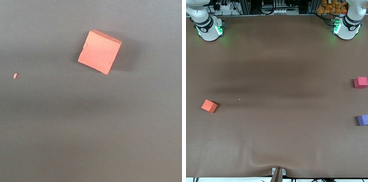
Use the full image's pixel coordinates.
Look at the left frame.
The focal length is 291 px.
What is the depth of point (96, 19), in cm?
56.7
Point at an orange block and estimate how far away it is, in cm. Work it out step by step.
Position in the image: (100, 51)
Opposite edges: (92, 68), (107, 34)
Apparent span = √((107 - 92)² + (68 - 34)²) = 37 px
Physical span ≈ 6.6 cm
Distance from the camera = focal length × physical span / apparent span = 291 × 6.6 / 37 = 51.9 cm
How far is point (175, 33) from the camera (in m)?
0.561
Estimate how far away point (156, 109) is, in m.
0.600
